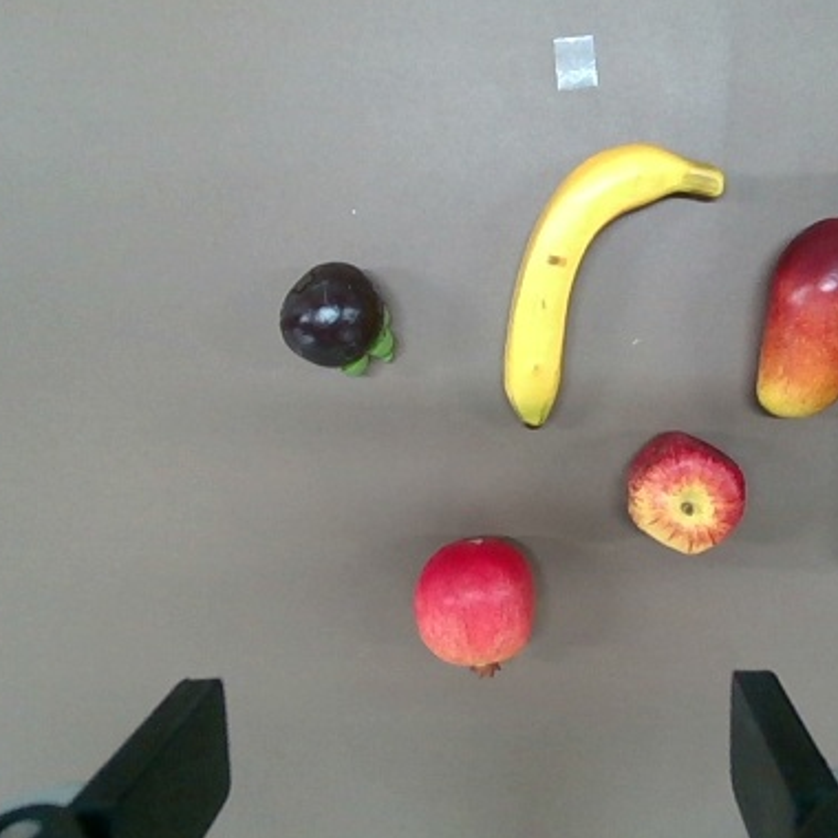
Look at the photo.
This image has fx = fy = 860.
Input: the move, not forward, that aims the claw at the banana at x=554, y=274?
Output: Right: 1.9 cm and up: 8.9 cm
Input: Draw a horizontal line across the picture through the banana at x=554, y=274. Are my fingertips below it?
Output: Yes
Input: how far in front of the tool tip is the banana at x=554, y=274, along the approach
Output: 34.4 cm
